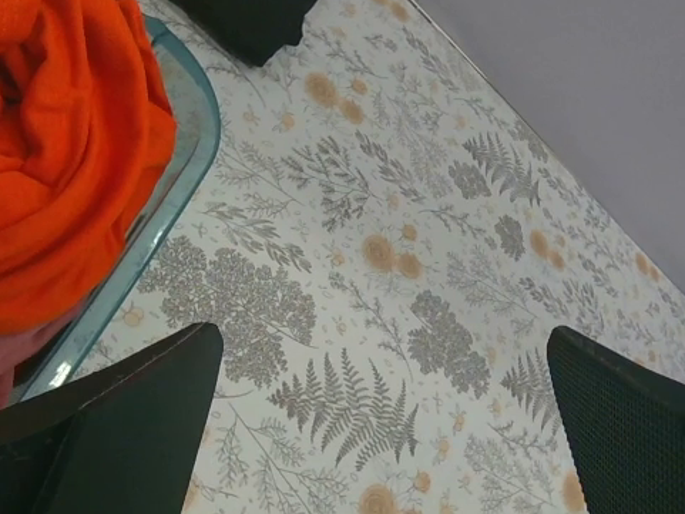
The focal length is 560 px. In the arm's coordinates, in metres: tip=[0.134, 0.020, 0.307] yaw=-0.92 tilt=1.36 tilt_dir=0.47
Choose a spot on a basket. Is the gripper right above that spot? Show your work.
Basket: at (153, 241)
Spot straight below the gripper: (89, 439)
Error right in the image ≈ -0.007 m, after correcting for the viewing angle (in raw pixels, the point is right of the landing spot)
Error up in the image ≈ 0.108 m
Image right, in the arm's axes = (cos(yaw), sin(yaw)) = (cos(-0.92), sin(-0.92)) = (0.606, -0.796)
Image up, in the arm's axes = (-sin(yaw), cos(yaw)) = (0.796, 0.606)
Move = error right × image right + error up × image up = -0.007 × (0.606, -0.796) + 0.108 × (0.796, 0.606) = (0.082, 0.071) m
New position = tip + move = (0.134, 0.020) + (0.082, 0.071) = (0.216, 0.091) m
Length of the move = √(0.082² + 0.071²) = 0.108 m
Lined up (within 0.02 m)? 0.108 ≥ 0.02, so no
